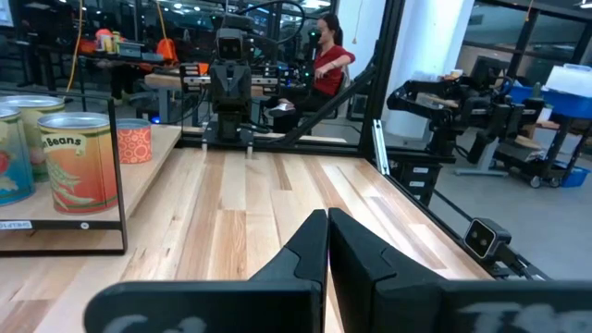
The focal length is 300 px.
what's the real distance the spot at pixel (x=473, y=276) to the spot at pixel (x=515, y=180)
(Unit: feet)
12.9 feet
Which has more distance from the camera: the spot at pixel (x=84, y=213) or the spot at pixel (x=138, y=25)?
the spot at pixel (x=138, y=25)
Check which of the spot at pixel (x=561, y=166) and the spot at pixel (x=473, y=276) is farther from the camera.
the spot at pixel (x=561, y=166)
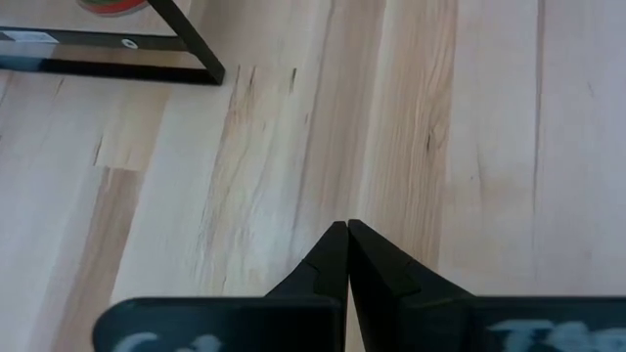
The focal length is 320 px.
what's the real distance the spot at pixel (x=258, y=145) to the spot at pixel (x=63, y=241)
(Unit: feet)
0.4 feet
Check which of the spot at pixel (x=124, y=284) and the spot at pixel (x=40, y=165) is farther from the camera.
the spot at pixel (x=40, y=165)
